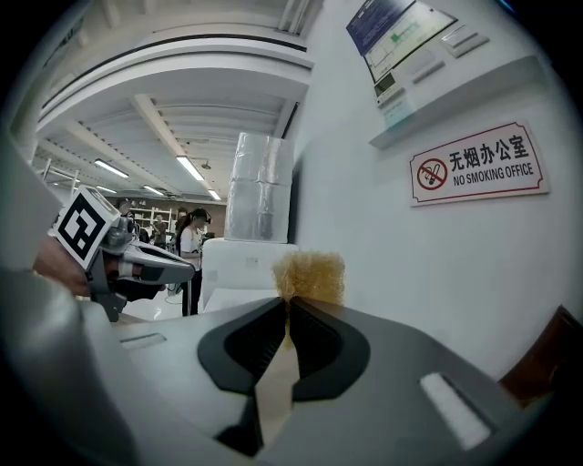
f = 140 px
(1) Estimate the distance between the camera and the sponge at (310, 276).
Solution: 4.4in.
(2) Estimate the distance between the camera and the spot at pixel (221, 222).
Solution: 163.1in.
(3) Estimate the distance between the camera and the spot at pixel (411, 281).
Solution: 8.3in.
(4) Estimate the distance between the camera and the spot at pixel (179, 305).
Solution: 72.4in.
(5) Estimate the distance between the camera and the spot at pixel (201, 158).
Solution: 103.8in.
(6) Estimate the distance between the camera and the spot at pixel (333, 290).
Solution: 4.4in.
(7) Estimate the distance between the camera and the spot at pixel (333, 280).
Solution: 4.5in.
